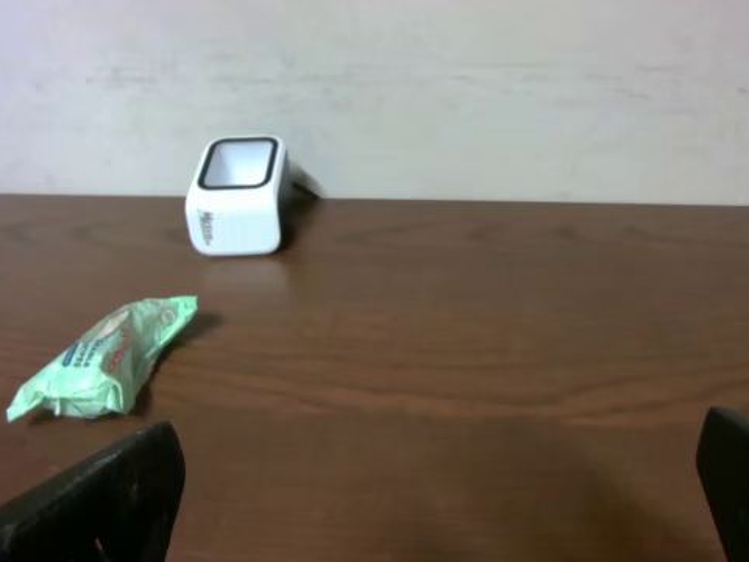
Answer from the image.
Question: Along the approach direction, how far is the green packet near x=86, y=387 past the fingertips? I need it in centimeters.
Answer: 17.5

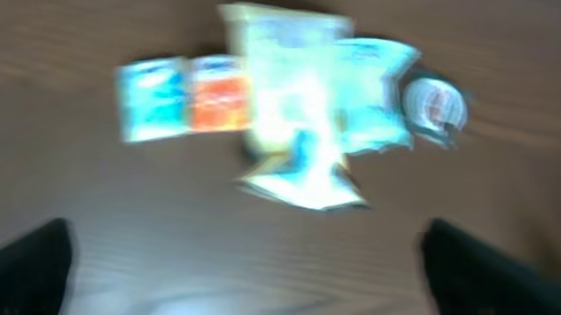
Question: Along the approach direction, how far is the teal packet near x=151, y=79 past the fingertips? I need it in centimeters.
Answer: 25.5

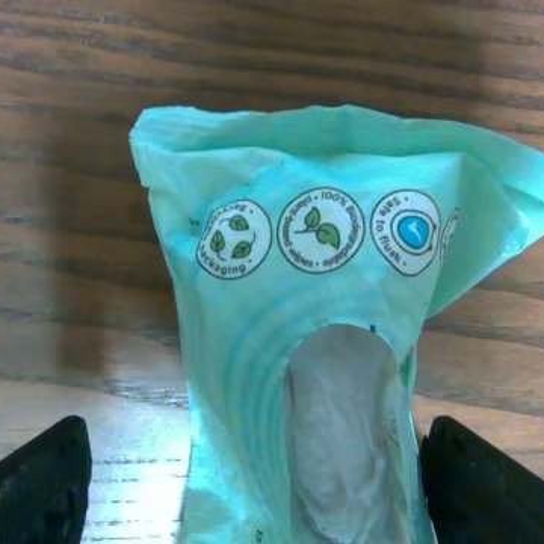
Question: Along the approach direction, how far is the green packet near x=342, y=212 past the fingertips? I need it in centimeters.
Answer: 0.6

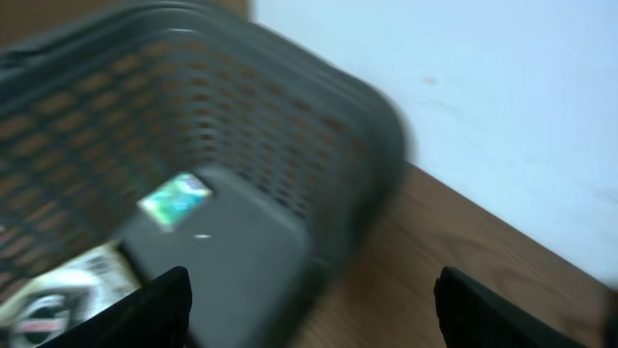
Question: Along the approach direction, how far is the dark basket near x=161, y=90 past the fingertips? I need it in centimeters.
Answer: 29.3

